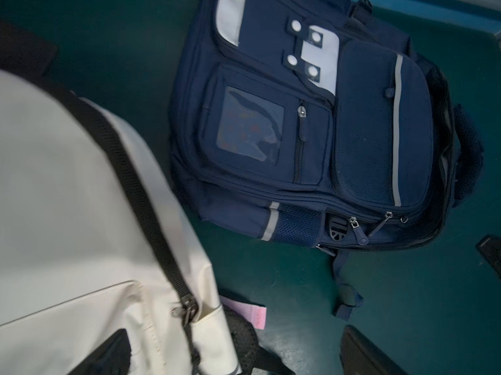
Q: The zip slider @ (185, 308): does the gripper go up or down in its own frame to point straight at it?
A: Down.
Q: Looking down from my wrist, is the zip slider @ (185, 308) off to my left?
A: Yes.
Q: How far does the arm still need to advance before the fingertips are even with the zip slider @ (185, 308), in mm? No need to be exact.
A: 57 mm.
